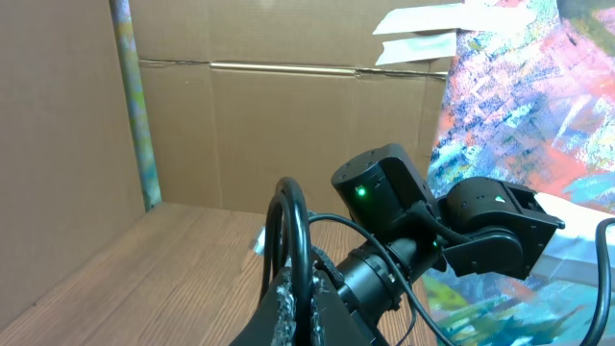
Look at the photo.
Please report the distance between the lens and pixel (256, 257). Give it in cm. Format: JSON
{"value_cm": 79.0}

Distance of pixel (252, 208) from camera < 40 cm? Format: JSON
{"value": false}

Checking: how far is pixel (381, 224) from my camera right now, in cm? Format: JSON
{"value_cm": 27.9}

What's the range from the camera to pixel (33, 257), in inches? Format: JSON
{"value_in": 24.6}

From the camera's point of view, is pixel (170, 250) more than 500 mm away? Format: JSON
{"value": true}

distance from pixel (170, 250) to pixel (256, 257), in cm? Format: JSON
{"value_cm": 22.3}

